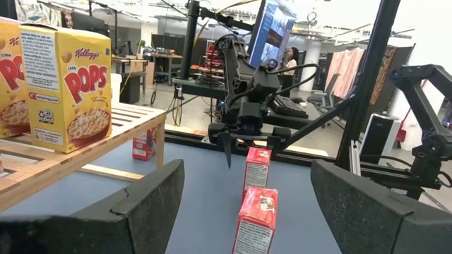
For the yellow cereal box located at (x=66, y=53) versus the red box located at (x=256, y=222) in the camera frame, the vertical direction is up.
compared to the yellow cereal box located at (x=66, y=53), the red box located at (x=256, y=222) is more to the right in this shot.
